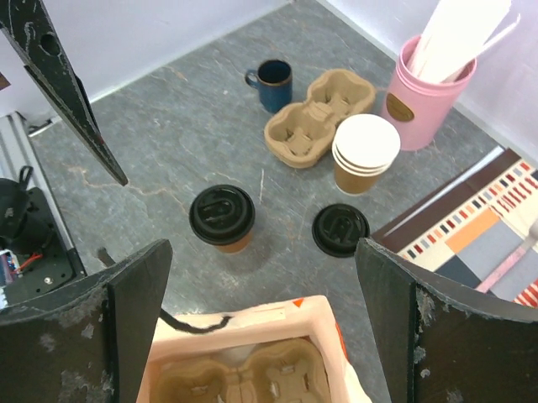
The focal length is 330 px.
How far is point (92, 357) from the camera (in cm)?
8.3
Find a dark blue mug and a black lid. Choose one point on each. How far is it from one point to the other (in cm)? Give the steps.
Dark blue mug: at (271, 79), depth ≈ 60.7 cm
Black lid: at (339, 226), depth ≈ 51.0 cm
Difference in the image plane ≈ 28.4 cm
Depth difference = 60.7 − 51.0 = 9.7 cm
Straight-line distance = √(difference in the image plane² + depth difference²) = √(28.4² + 9.7²) = 30.0 cm
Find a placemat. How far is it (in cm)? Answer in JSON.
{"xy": [464, 234], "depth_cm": 50.7}
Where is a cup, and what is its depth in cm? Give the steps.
Pixel: (417, 105)
Edges: (390, 85), (449, 108)
Size in pixels = √((449 − 390)² + (108 − 85)²) = 63 px
Real size ≈ 9.6 cm
Depth = focal length × real size ÷ size in pixels = 330 × 9.6 ÷ 63 = 50.3 cm
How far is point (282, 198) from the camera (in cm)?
55.5
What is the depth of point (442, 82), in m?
0.49
